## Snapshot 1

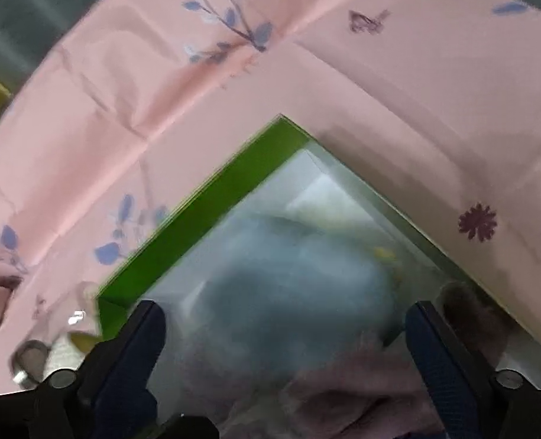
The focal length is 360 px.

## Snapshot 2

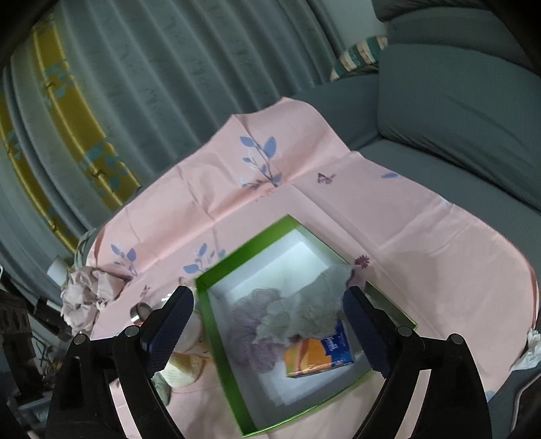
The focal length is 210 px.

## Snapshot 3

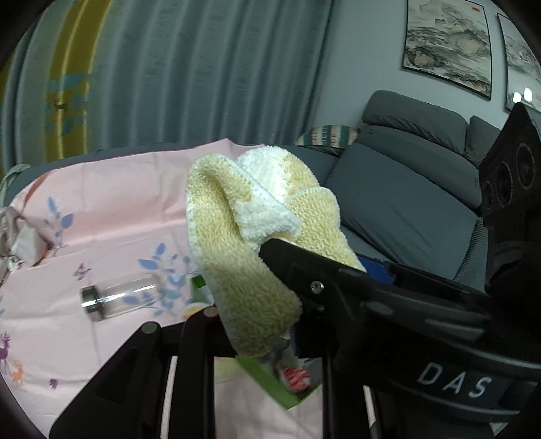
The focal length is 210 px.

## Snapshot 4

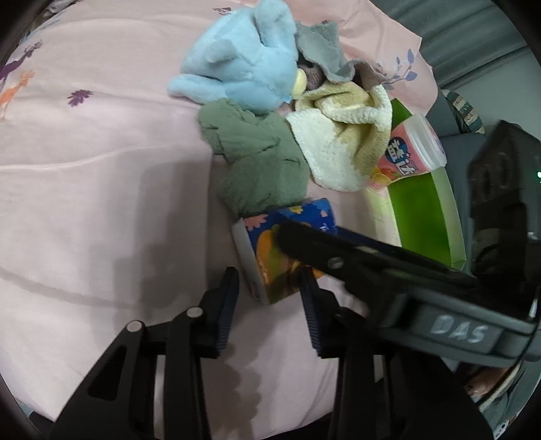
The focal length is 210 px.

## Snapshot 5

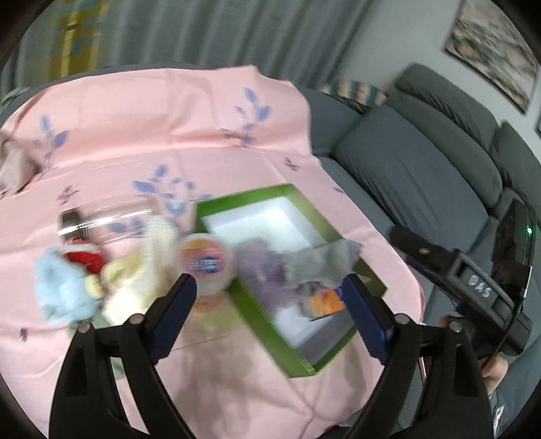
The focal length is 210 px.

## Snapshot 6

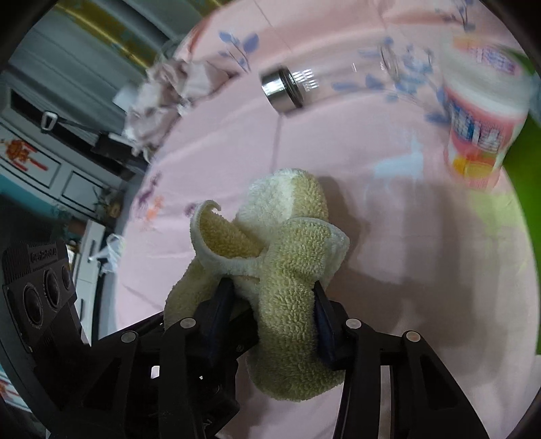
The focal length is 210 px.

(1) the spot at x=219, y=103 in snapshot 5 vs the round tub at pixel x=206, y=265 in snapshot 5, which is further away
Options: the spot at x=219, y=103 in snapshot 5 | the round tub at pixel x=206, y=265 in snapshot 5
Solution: the spot at x=219, y=103 in snapshot 5
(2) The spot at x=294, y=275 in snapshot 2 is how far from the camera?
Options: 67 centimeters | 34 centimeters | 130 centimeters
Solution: 34 centimeters
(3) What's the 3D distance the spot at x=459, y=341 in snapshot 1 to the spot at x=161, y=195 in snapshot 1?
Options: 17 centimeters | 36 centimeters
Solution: 36 centimeters
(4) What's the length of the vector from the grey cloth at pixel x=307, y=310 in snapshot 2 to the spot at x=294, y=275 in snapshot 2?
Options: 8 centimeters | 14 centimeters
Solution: 14 centimeters
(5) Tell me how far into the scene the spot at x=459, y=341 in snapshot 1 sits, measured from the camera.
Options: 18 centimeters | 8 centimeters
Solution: 8 centimeters
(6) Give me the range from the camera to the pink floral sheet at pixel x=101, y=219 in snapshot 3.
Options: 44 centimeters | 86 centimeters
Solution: 44 centimeters
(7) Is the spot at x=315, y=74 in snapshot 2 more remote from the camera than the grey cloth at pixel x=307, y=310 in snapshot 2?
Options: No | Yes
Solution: Yes
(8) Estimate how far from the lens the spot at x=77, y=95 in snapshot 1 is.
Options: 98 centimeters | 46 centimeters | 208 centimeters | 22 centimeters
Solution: 46 centimeters
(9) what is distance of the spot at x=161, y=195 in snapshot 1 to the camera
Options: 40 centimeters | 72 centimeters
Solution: 40 centimeters
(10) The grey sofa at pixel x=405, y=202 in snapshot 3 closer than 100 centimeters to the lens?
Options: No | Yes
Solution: Yes
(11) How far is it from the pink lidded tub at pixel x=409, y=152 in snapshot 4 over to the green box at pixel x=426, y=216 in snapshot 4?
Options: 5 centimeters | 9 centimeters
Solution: 9 centimeters
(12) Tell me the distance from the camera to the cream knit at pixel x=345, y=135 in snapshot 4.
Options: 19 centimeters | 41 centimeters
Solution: 19 centimeters
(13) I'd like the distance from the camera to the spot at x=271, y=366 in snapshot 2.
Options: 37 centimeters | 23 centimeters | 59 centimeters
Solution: 23 centimeters
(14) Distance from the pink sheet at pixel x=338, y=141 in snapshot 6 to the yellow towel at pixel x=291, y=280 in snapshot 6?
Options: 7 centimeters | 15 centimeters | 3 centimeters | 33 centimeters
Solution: 15 centimeters
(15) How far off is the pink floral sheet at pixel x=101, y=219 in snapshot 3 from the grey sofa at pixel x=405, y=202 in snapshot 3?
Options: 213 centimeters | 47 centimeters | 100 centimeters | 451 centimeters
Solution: 100 centimeters
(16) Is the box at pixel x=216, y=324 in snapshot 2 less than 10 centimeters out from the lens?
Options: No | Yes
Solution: No
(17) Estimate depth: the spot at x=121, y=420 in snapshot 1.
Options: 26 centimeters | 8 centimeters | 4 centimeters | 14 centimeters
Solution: 8 centimeters
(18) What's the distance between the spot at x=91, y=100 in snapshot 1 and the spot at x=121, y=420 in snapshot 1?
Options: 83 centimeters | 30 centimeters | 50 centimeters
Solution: 50 centimeters
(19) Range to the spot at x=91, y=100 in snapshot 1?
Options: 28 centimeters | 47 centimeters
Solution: 47 centimeters
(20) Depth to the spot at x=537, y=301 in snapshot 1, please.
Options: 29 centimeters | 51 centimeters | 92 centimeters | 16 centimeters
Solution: 16 centimeters
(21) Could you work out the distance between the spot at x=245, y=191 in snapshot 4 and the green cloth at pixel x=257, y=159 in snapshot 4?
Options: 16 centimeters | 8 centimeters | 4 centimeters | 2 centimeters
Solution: 2 centimeters
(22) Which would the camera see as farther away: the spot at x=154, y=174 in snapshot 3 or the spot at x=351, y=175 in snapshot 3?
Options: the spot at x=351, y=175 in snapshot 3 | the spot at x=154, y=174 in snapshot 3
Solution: the spot at x=351, y=175 in snapshot 3
